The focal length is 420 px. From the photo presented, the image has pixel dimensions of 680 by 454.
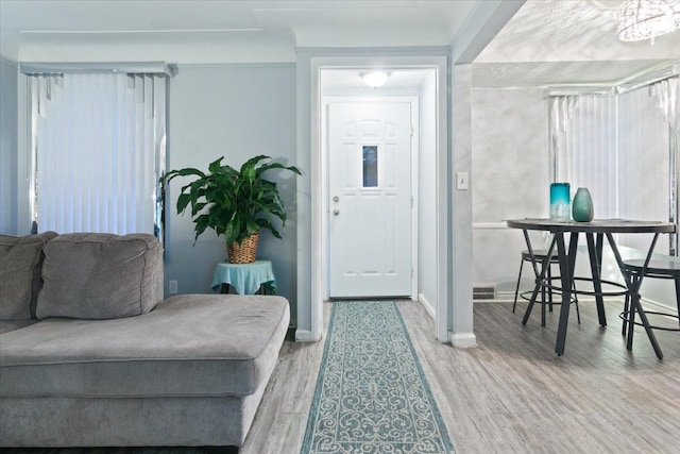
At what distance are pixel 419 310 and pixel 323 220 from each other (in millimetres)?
1330

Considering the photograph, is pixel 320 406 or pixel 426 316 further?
pixel 426 316

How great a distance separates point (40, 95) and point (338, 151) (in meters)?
2.61

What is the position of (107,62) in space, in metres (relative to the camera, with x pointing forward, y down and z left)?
(3.37, -1.33, 1.87)

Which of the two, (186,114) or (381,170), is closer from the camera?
(186,114)

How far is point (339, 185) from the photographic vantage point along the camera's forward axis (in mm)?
4352

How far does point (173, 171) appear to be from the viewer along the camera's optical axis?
3010 mm

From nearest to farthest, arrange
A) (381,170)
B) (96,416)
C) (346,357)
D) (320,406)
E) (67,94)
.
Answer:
(96,416) < (320,406) < (346,357) < (67,94) < (381,170)

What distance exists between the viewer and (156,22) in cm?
296

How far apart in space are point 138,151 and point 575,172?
4.11 meters

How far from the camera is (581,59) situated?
349 cm

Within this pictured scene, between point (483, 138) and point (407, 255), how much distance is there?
143 centimetres

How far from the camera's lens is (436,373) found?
8.12 feet

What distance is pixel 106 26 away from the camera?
3000mm

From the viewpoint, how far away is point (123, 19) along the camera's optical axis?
2.90 metres

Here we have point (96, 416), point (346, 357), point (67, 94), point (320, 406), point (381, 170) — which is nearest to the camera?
point (96, 416)

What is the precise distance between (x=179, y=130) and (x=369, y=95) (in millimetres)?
1928

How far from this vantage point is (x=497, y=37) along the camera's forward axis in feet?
11.0

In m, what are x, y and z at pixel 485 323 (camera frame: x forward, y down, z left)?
(3.51, 0.81, -1.22)

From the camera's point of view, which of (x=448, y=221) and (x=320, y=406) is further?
(x=448, y=221)

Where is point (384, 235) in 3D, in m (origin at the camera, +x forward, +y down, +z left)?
(4.38, 0.09, -0.46)

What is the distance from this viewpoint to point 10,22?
115 inches

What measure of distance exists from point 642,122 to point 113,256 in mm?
4590
